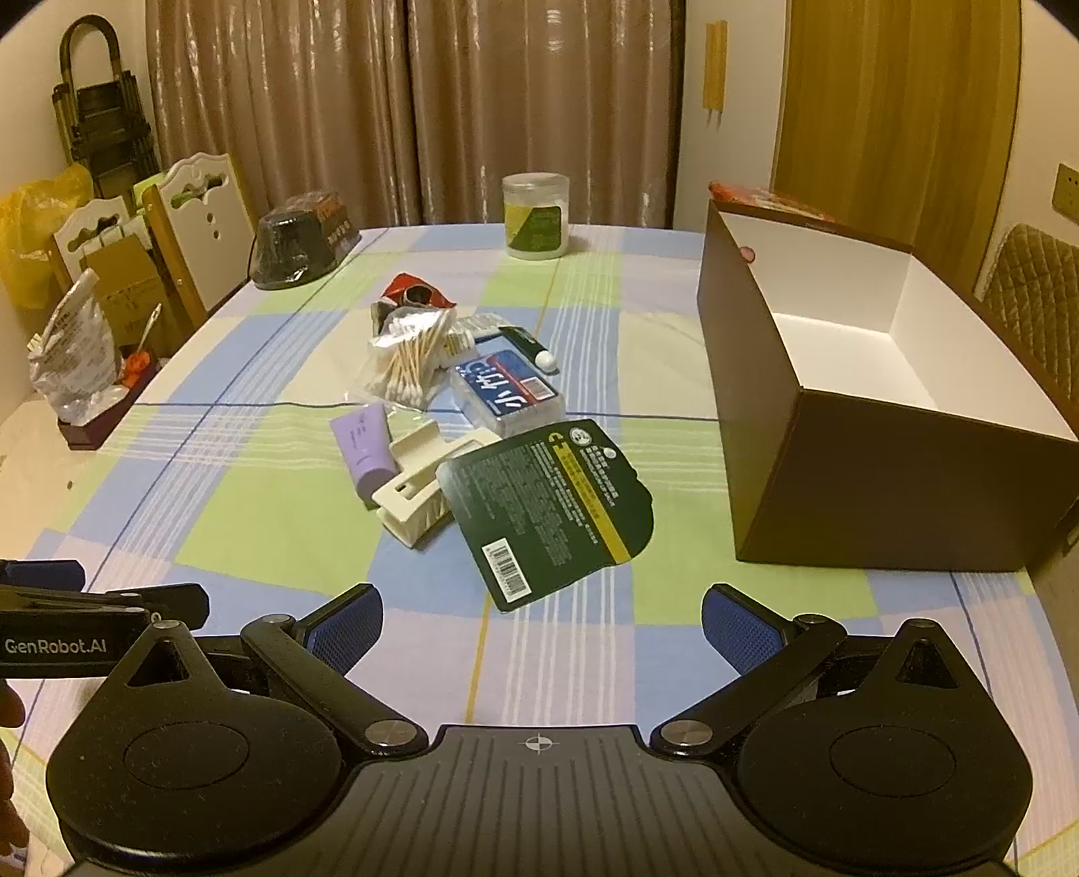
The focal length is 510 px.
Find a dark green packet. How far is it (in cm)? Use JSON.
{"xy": [548, 506], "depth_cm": 27.3}
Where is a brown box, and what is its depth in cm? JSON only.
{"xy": [885, 434], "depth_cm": 18.8}
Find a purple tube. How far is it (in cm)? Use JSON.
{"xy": [361, 434], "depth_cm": 32.1}
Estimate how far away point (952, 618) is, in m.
0.219
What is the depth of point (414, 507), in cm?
26.7
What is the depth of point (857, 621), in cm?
22.9
